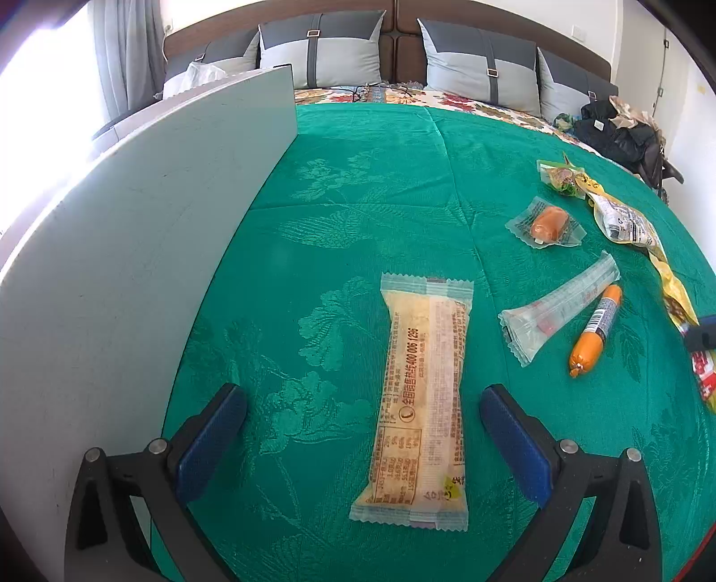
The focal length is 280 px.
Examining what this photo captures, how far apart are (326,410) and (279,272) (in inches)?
3.30

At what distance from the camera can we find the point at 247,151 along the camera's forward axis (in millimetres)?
175

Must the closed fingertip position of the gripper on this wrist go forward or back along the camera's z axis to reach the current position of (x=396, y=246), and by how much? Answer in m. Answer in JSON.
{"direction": "forward", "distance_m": 0.036}

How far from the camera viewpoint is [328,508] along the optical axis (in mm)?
85

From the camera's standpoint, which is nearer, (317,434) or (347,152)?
(317,434)

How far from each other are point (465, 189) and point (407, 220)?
7.7cm

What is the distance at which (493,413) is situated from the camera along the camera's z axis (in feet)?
0.307

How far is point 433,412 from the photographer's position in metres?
0.106

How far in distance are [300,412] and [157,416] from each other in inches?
2.82

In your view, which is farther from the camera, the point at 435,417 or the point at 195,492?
the point at 435,417

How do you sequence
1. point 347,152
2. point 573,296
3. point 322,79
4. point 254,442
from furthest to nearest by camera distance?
point 322,79 → point 347,152 → point 573,296 → point 254,442

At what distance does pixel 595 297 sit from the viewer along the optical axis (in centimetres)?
13.2

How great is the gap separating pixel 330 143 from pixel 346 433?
0.967 ft

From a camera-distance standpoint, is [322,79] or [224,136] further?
[322,79]

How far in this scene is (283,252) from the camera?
0.539 feet

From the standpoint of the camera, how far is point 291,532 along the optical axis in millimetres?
78

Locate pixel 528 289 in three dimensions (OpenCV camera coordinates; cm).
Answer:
(10.2, -1.1, 14.7)

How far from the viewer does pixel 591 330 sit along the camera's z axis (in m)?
0.114

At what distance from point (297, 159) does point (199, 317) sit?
195 mm

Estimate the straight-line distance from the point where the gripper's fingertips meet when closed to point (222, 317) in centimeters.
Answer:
8.1

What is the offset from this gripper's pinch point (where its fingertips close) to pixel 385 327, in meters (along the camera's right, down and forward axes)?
(0.012, -0.026, 0.002)

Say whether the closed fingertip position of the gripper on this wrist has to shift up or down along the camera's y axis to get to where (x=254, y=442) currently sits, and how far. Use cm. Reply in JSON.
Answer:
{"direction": "down", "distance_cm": 2.2}

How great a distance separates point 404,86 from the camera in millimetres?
901

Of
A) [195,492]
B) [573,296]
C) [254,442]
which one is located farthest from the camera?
[573,296]

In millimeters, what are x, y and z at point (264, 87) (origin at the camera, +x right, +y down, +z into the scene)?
(-86, -196, 175)

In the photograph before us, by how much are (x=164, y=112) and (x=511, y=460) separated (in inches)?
8.87

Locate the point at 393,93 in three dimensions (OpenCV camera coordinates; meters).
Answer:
(0.115, -0.777, 0.775)
